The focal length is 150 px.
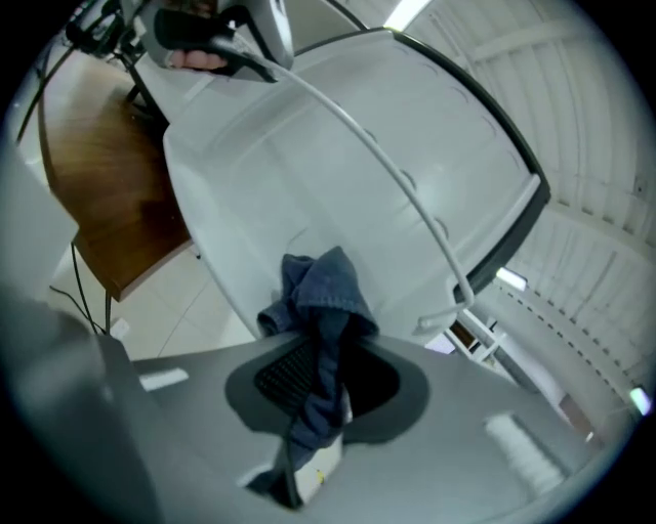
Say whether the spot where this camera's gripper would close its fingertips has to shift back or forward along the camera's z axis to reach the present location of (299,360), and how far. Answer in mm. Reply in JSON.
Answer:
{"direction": "back", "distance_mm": 26}

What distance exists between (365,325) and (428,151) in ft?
0.628

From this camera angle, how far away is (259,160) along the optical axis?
15.3 cm

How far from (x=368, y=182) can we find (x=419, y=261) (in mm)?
100

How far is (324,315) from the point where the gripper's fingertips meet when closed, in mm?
16

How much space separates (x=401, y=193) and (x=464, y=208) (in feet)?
0.269

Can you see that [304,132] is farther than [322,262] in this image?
Yes

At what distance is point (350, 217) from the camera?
0.506 feet

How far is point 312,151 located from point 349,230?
9.6cm

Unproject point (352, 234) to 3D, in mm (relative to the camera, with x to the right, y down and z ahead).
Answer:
(24, -20, 156)

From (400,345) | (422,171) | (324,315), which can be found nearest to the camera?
(400,345)

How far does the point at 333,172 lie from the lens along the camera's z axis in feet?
0.494

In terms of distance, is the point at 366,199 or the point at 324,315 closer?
the point at 324,315

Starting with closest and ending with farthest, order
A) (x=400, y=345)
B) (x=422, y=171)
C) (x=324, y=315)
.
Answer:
(x=400, y=345) < (x=324, y=315) < (x=422, y=171)

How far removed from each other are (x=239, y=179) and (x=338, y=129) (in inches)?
5.03

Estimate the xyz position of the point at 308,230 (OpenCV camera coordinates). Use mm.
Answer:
(-22, -25, 158)

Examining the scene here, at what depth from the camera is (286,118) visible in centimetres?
14.6

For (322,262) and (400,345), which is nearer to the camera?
(400,345)

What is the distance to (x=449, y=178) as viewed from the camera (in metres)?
0.139

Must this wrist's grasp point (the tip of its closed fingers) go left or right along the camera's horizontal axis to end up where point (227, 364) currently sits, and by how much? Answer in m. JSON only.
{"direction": "left", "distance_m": 0.037}

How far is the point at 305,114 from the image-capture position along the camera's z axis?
14.4cm

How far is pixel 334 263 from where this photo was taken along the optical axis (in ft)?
0.350

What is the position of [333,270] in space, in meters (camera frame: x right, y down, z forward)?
(0.003, 0.011, 0.104)

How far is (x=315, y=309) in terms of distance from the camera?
98mm

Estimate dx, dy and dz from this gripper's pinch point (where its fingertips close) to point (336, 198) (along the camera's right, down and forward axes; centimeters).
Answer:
(1.5, -11.1, 4.7)

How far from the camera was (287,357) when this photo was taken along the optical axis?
0.229 feet

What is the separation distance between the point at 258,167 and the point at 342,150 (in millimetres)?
96
